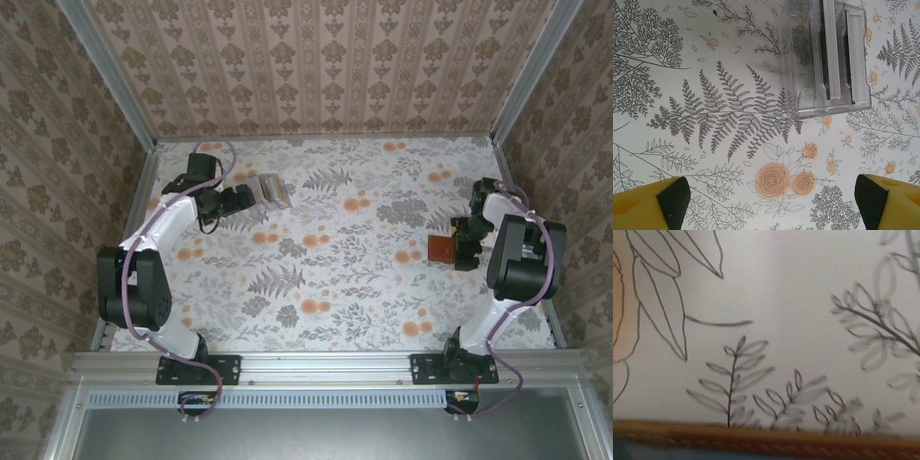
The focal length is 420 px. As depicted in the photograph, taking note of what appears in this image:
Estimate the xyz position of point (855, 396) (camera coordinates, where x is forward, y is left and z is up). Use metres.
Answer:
(0.081, -0.018, -0.010)

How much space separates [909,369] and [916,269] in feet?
0.062

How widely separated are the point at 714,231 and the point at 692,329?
0.018 meters

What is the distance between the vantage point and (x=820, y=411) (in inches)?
3.27

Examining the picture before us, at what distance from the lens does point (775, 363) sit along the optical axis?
0.079 m

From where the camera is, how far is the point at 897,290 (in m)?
0.073

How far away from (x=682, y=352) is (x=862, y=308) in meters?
0.034

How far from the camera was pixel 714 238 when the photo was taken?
72mm

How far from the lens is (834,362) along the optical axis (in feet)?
0.258

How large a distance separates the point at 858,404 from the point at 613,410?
0.165ft

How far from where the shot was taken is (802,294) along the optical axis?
0.244 feet

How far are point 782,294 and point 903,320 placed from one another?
0.073 ft

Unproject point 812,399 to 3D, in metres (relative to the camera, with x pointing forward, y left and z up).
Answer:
(0.082, -0.009, -0.011)

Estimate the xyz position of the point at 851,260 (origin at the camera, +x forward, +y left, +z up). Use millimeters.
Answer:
(72, -14, 14)

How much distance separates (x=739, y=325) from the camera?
77mm

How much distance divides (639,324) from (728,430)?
27mm

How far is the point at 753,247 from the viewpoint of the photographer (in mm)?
72

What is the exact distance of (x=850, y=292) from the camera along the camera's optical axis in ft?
0.242
